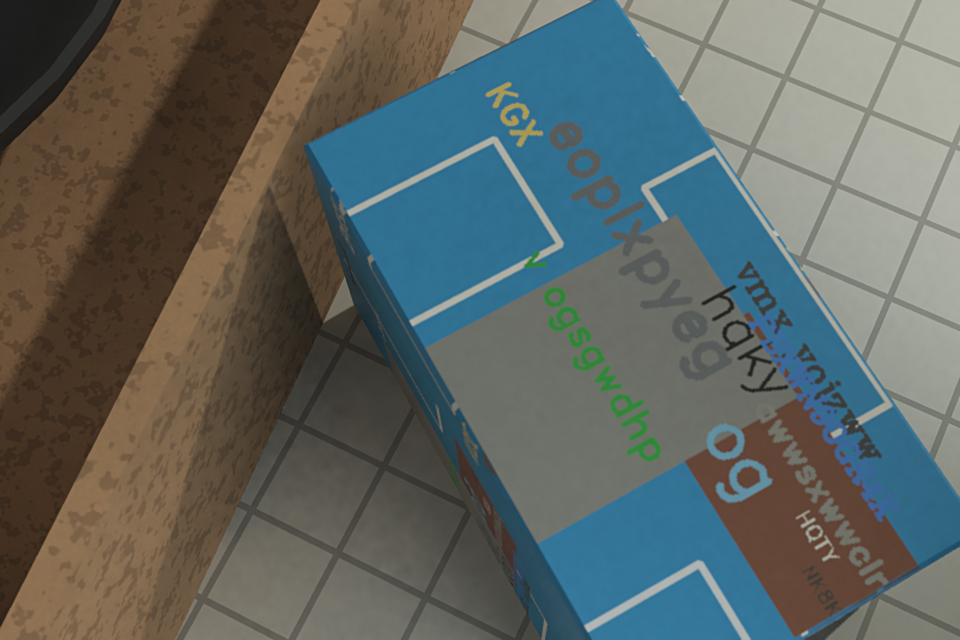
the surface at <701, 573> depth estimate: 21.3 cm
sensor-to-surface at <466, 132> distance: 24.0 cm
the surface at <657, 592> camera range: 21.2 cm
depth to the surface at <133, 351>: 31.1 cm
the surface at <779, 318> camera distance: 22.7 cm
